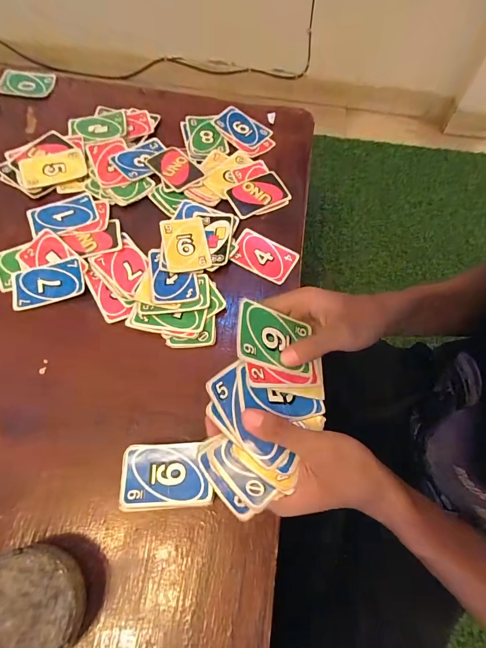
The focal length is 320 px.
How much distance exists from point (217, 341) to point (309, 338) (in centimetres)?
14.0

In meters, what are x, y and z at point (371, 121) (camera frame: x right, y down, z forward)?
(0.619, -0.940, 1.584)

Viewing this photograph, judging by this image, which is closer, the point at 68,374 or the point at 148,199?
the point at 68,374

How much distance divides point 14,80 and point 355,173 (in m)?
0.750

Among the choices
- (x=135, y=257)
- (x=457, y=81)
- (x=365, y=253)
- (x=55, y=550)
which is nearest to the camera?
(x=55, y=550)

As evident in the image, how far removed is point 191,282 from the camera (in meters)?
0.411

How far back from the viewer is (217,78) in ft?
5.176

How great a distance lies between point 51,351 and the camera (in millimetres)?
386

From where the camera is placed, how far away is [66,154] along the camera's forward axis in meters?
0.503

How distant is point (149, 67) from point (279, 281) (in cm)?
157.6

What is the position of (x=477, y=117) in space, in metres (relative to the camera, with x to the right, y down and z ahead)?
(1.003, -0.861, 1.388)

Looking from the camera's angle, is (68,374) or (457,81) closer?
(68,374)

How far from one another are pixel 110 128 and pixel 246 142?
19.8cm

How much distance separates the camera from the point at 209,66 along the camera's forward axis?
60.08 inches

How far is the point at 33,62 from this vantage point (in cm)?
160.7

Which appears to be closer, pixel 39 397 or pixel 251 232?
pixel 39 397

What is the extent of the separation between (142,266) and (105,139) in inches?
8.63

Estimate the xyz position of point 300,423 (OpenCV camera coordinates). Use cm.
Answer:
(5.0, 8.8, 26.7)

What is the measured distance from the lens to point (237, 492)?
0.210 metres

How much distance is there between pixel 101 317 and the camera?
0.396m

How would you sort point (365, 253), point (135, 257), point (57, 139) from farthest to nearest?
point (365, 253) → point (57, 139) → point (135, 257)

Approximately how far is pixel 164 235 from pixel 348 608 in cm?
57.3

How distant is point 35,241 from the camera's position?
0.442 metres
